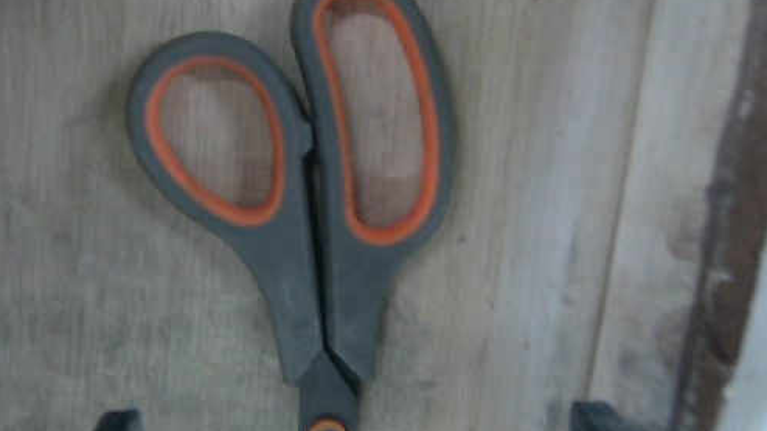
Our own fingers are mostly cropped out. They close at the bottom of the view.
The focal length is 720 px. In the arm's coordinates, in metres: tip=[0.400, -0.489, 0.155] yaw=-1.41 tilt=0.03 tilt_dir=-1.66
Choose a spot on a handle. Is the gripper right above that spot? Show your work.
Handle: at (362, 253)
Going straight down, the gripper lands at: (342, 380)
Gap right in the picture ~ 0.004 m
Gap up in the picture ~ 0.034 m
Picture right, in the arm's axes = (cos(yaw), sin(yaw)) = (cos(-1.41), sin(-1.41)) = (0.160, -0.987)
Picture up, in the arm's axes = (-sin(yaw), cos(yaw)) = (0.987, 0.160)
Move = gap right * picture right + gap up * picture up = 0.004 * (0.160, -0.987) + 0.034 * (0.987, 0.160) = (0.034, 0.001) m
Target = tip + move = (0.400, -0.489) + (0.034, 0.001) = (0.434, -0.488) m
Length of the move = sqrt(0.034**2 + 0.001**2) = 0.034 m
Lined up (within 0.02 m)? 0.034 >= 0.02, so no
